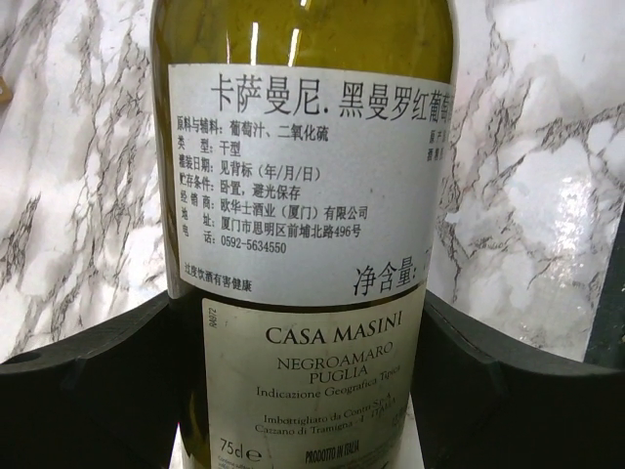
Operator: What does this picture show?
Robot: A green glass wine bottle with a Chinese label above a Casa Masini Negroamaro Puglia label, between two dark gripper jaws, against a white and grey marbled surface.
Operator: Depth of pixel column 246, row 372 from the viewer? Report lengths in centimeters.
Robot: 8.4
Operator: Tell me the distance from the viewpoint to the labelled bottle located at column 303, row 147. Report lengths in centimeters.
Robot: 6.8
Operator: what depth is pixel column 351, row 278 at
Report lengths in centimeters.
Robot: 7.8
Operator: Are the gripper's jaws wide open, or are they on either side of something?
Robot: They are on either side of something, with one jaw to its left and one to its right.
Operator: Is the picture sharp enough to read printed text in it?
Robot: Yes, most of the larger print is readable, though some of the smaller text is soft.
